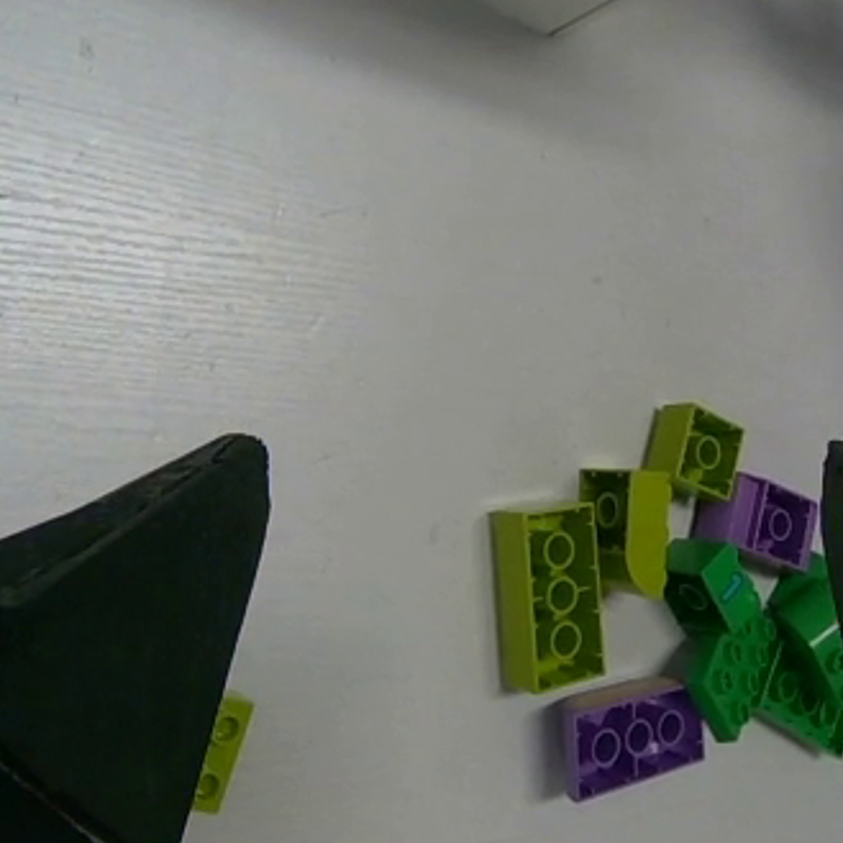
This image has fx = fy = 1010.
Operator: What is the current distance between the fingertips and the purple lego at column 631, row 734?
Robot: 0.267 m
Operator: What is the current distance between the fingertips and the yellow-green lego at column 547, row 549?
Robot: 0.216 m
